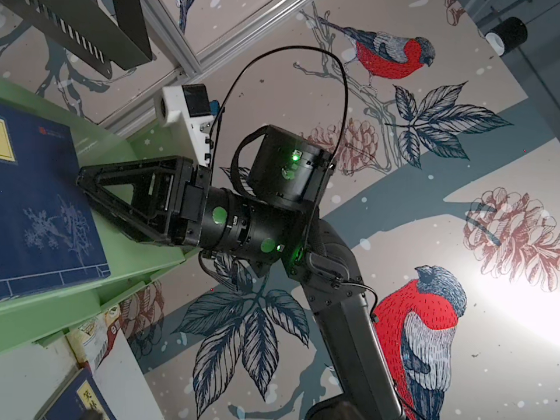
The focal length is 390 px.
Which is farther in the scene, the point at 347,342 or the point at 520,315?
the point at 520,315

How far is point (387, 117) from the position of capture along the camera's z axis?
0.853 meters

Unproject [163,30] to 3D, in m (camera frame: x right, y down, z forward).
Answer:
(-0.202, -0.288, 0.641)

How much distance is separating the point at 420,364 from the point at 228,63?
28.31 inches

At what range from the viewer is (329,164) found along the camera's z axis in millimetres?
378

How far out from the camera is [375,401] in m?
0.456

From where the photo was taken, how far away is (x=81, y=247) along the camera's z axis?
0.289m

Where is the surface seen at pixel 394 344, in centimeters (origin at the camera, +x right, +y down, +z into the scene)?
(22.1, 25.3, 86.0)

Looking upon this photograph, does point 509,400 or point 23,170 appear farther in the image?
point 509,400

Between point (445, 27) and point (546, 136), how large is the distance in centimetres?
27.2

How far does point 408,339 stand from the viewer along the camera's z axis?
85.9 centimetres

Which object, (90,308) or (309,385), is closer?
(90,308)

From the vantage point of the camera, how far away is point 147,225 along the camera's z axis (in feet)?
0.982

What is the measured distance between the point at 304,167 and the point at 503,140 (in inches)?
24.54

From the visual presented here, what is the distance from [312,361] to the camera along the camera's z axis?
86.7 cm

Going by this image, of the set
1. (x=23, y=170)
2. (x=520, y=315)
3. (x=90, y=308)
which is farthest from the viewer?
(x=520, y=315)

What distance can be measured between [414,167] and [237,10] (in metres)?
0.469

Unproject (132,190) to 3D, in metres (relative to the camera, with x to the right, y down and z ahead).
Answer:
(-0.149, -0.019, 0.372)

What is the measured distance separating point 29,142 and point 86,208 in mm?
69

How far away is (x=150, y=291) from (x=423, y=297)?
585 mm

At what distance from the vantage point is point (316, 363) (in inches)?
34.13

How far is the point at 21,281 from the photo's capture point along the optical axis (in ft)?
0.692

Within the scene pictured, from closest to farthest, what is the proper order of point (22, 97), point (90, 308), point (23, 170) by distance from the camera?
point (23, 170)
point (22, 97)
point (90, 308)
